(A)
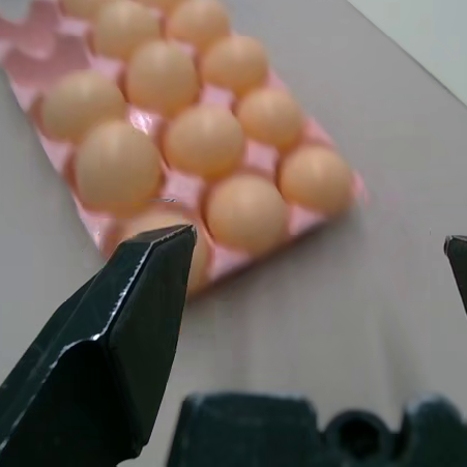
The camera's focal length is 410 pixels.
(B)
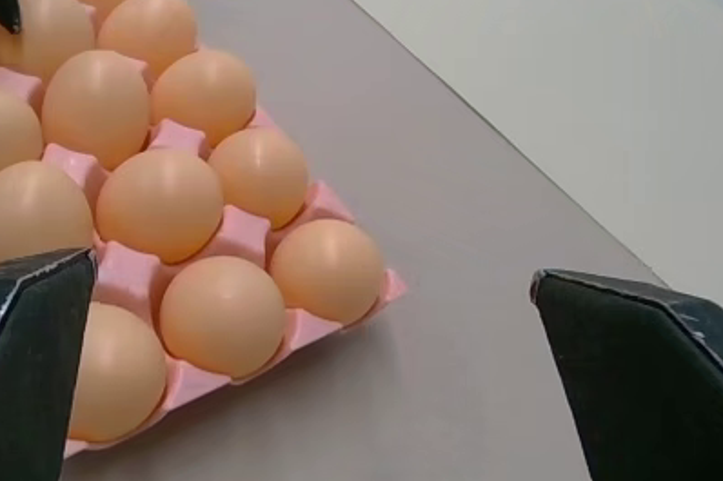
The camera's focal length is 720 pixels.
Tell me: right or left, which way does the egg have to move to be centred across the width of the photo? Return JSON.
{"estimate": "right"}

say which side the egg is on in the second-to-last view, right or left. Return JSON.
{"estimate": "left"}

